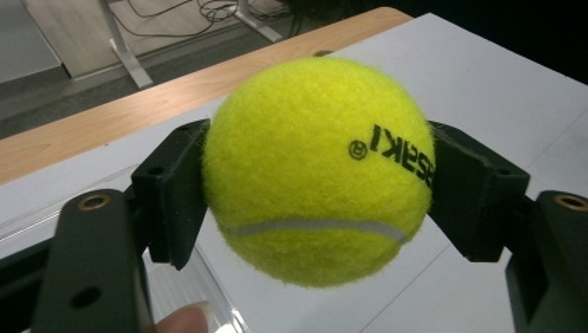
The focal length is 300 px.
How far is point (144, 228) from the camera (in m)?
0.079
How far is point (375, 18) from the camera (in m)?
0.607
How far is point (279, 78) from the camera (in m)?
0.083
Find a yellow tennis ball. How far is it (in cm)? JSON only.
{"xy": [319, 163], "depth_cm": 7.6}
